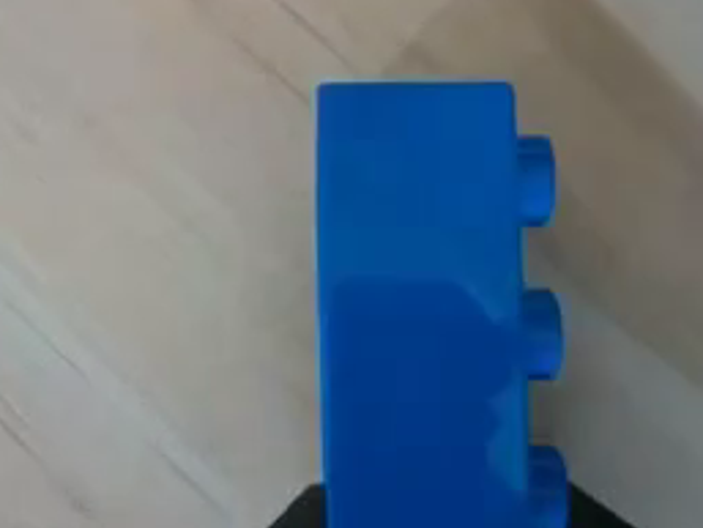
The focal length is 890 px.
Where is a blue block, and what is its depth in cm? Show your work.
Pixel: (436, 181)
Edge pixels: (322, 425), (527, 418)
Span in pixels = sqrt((527 - 322)**2 + (425 - 418)**2) = 205 px
Actual span ~ 2.0 cm
Depth = focal length * actual span / span in pixels = 890 * 2.0 / 205 = 8.7 cm
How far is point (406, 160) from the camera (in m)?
0.09
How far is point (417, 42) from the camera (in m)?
0.12
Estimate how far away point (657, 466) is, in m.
0.12
